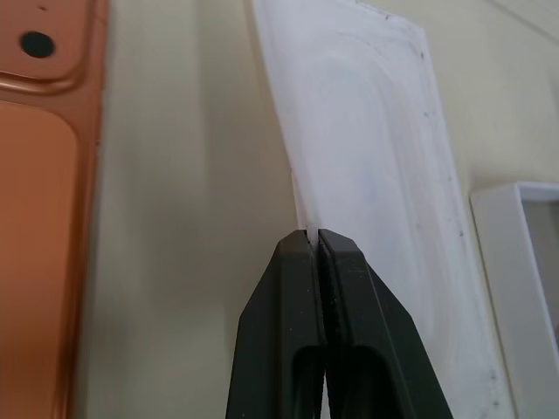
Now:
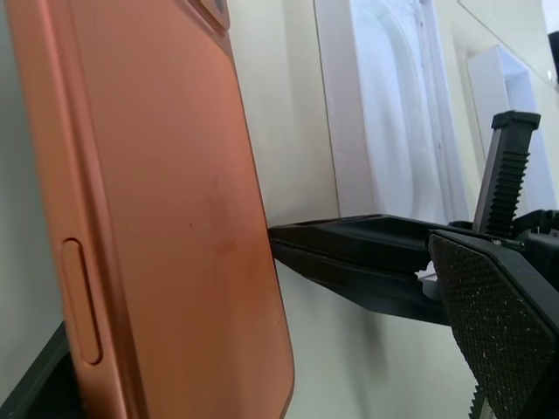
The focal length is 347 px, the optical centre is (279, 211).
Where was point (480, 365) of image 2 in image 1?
on the gripper
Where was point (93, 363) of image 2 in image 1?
out of view
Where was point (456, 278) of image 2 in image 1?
on the gripper
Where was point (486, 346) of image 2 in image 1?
on the gripper
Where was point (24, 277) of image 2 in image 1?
out of view
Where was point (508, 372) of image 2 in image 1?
on the gripper
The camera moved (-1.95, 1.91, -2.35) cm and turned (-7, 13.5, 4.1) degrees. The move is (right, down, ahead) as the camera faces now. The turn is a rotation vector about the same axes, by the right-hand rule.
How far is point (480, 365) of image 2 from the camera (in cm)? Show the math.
Same point in image 1: it moves with the camera, so can't triangulate
Depth by eye ≈ 7.3 cm
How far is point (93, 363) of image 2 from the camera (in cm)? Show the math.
Same point in image 1: out of view, so can't triangulate
Depth by eye ≈ 5.3 cm
